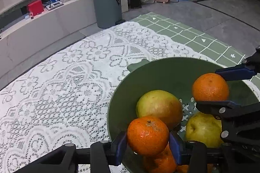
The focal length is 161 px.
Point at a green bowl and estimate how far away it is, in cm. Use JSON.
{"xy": [166, 74], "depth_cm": 24.0}
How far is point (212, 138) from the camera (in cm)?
18.0
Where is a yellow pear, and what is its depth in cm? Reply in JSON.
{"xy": [203, 128], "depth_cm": 18.6}
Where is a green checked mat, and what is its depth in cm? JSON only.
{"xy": [192, 35], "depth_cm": 43.9}
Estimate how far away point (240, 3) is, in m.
2.184
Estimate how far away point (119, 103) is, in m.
0.193
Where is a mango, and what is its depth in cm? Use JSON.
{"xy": [159, 107], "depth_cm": 20.4}
